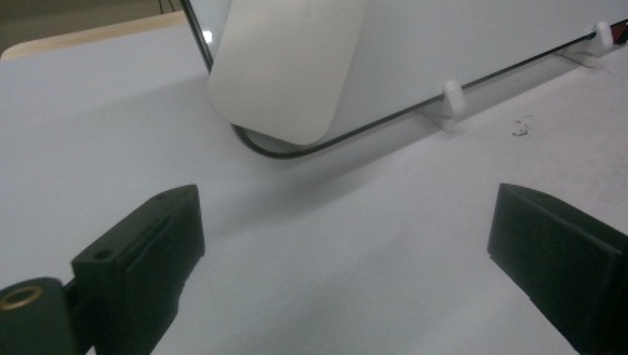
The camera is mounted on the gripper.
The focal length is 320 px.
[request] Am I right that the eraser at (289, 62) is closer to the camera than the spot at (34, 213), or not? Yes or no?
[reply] Yes
